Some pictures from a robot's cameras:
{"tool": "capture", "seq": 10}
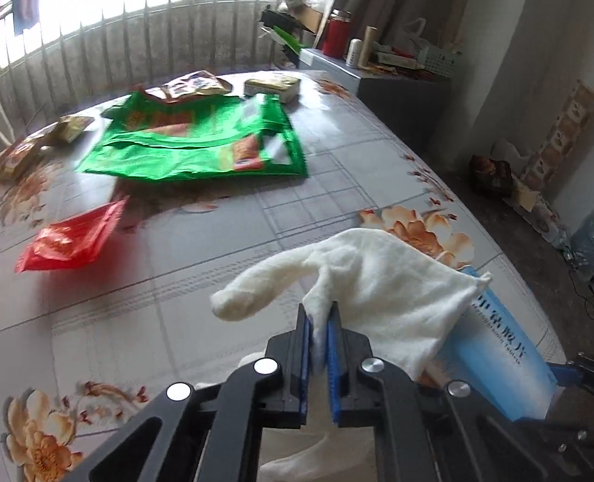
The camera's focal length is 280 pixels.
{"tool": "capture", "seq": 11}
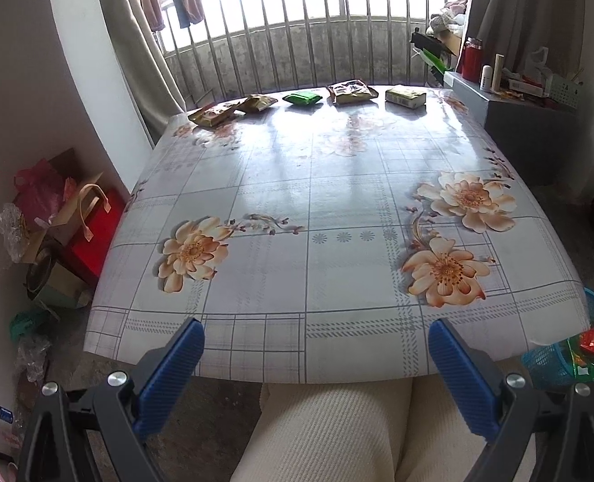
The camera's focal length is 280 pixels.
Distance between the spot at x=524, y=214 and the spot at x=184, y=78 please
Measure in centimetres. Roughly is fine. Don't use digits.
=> two hundred forty-four centimetres
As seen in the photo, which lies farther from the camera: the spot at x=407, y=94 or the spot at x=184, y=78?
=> the spot at x=184, y=78
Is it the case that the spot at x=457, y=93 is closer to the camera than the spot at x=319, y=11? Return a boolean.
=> true
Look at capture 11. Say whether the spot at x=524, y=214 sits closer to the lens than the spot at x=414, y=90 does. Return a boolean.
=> true
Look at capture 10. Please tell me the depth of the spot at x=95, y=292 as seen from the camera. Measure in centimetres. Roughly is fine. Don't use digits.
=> seventeen centimetres
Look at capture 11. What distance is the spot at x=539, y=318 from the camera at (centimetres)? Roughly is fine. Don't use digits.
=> eighteen centimetres
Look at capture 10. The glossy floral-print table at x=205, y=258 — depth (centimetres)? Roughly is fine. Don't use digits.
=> twenty centimetres
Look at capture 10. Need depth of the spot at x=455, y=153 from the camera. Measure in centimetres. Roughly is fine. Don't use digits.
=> one hundred fifteen centimetres
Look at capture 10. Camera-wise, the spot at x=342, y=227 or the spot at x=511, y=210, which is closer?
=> the spot at x=342, y=227
